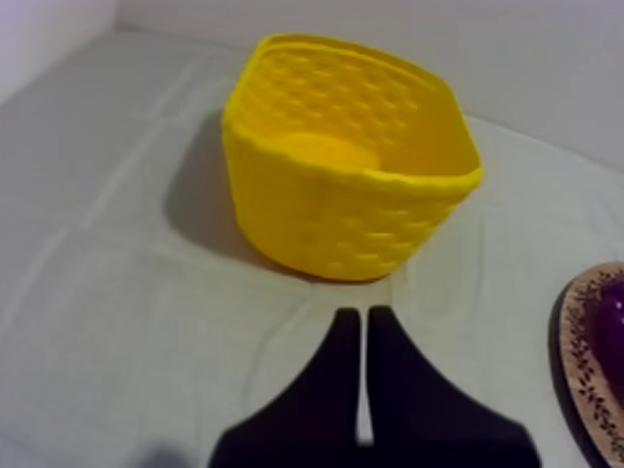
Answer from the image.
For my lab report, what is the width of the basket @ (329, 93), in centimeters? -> 18.1 centimeters
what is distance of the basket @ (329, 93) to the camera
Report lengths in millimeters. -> 509 millimeters
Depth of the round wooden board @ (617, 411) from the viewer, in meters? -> 0.343 meters
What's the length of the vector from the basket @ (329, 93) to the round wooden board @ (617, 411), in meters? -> 0.425 meters
